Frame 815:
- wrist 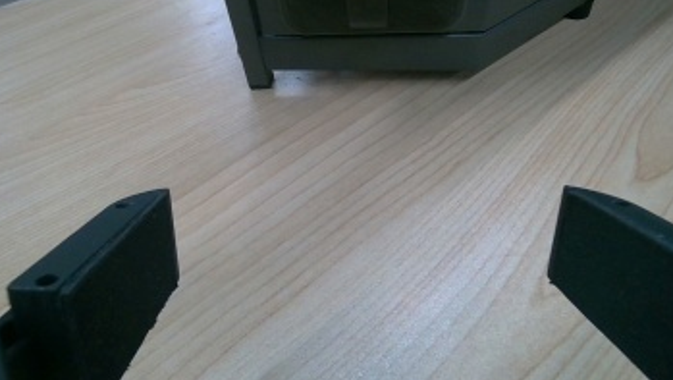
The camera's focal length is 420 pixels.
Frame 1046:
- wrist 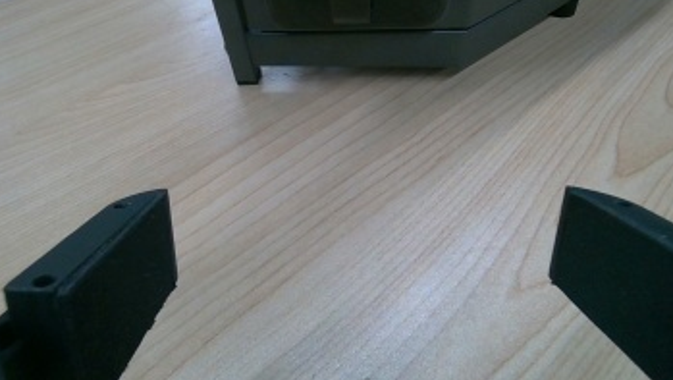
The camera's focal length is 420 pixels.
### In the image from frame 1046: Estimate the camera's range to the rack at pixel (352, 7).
12.7 cm from the camera.

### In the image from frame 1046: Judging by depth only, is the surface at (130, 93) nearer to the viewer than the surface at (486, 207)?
no

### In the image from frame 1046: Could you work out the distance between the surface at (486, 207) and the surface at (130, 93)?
Close to 15.9 cm.

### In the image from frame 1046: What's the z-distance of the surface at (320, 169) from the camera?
I'd estimate 14.1 cm.

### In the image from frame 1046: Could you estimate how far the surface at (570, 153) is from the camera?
13.7 cm or so.

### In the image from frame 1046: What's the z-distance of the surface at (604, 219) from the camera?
It's about 7.5 cm away.

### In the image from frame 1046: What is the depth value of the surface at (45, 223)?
Looks like 13.3 cm.

